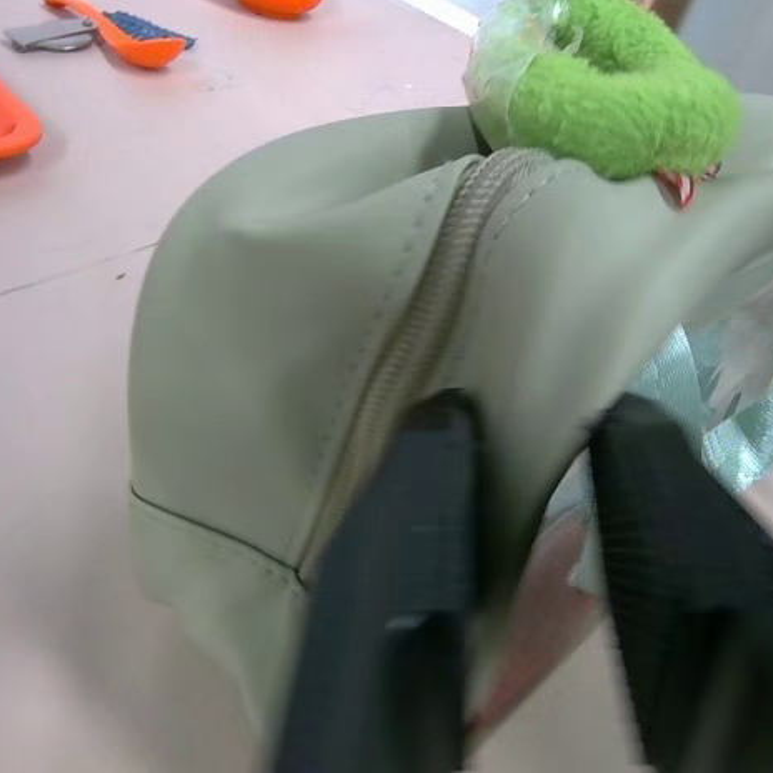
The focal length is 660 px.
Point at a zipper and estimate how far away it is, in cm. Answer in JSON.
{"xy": [395, 382], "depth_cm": 10.6}
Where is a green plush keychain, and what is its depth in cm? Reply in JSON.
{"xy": [577, 74], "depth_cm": 11.2}
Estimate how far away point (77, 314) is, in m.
0.261
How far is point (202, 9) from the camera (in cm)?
53.9
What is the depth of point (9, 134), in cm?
30.6
